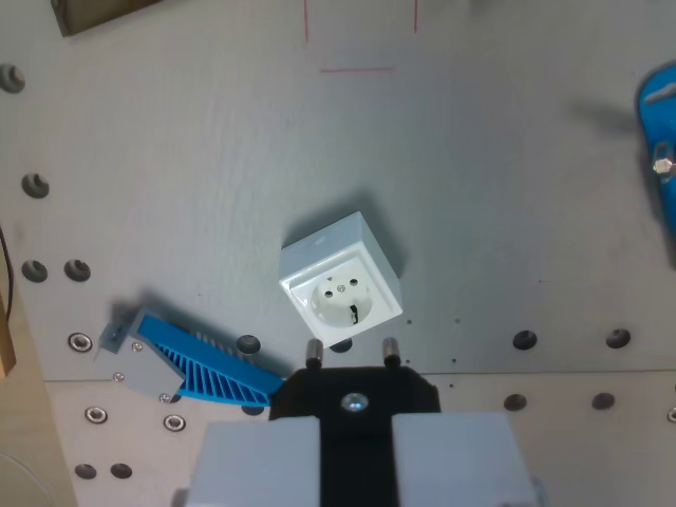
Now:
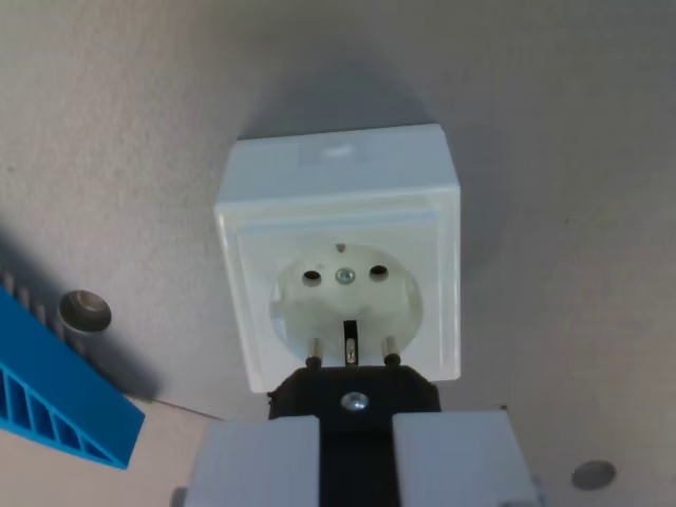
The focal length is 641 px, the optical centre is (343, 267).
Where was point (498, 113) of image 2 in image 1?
[380, 198]
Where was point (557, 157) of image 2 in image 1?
[414, 204]
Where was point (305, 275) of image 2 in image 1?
[325, 293]
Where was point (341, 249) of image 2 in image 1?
[330, 279]
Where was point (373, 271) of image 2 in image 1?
[351, 282]
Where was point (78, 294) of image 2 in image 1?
[242, 337]
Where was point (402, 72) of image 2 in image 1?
[334, 198]
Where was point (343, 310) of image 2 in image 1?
[347, 302]
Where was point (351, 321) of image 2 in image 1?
[352, 305]
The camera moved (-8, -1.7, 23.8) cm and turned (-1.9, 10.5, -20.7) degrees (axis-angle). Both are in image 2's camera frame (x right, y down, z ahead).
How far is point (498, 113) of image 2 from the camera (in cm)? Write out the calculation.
Same point in image 1: (380, 198)
Lens distortion: small
With the camera's turn undone = (380, 198) rotated by (1.9, -10.5, 20.7) degrees = (291, 173)
Shift in x = 291 − 498 = -207 px
Pixels from centre = 291 − 343 = -52 px
Depth = (focal length × move right − pixels from centre × move ahead) ÷ shift = (641 × (-8) − (-52) × 23.8) ÷ (-207) = (-5128 − (-1237.6)) ÷ (-207) = -3890.4 ÷ (-207) = 18.8 cm
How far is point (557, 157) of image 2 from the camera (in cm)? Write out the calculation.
Same point in image 1: (414, 204)
Lens distortion: small
With the camera's turn undone = (414, 204) rotated by (1.9, -10.5, 20.7) degrees = (320, 191)
Shift in x = 320 − 557 = -237 px
Pixels from centre = 320 − 343 = -23 px
Depth = (focal length × move right − pixels from centre × move ahead) ÷ shift = (641 × (-8) − (-23) × 23.8) ÷ (-237) = (-5128 − (-547.4)) ÷ (-237) = -4580.6 ÷ (-237) = 19.3 cm
